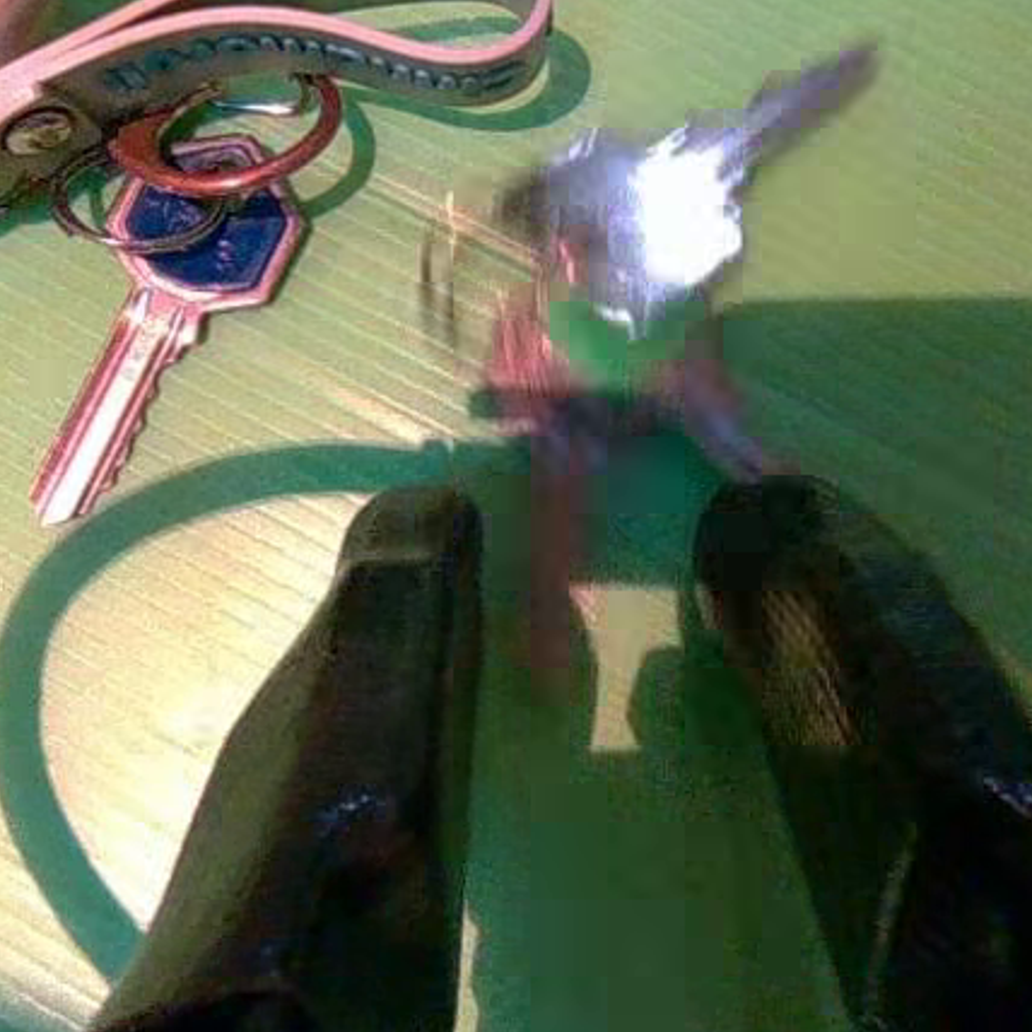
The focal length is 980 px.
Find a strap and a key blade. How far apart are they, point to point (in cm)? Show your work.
Strap: pixel (266, 10), depth ~ 9.7 cm
Key blade: pixel (153, 331), depth ~ 11.2 cm
Gap across the image ~ 3.4 cm
Depth gap = 11.2 - 9.7 = 1.5 cm
Total distance = sqrt(gap across the image**2 + depth gap**2) = sqrt(3.4**2 + 1.5**2) = 3.7 cm
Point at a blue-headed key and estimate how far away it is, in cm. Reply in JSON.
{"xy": [227, 271], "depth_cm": 11.2}
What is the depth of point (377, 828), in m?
0.061
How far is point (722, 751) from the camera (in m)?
0.103
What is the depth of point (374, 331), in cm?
11.5
